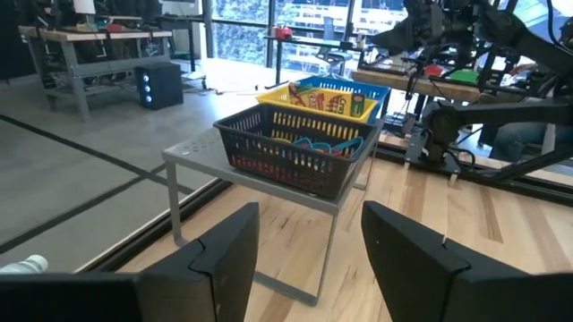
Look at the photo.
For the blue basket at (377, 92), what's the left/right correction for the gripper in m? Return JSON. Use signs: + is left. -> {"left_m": -0.140}
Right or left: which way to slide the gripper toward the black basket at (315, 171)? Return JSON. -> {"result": "right"}
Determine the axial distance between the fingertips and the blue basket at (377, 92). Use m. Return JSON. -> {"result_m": 0.410}
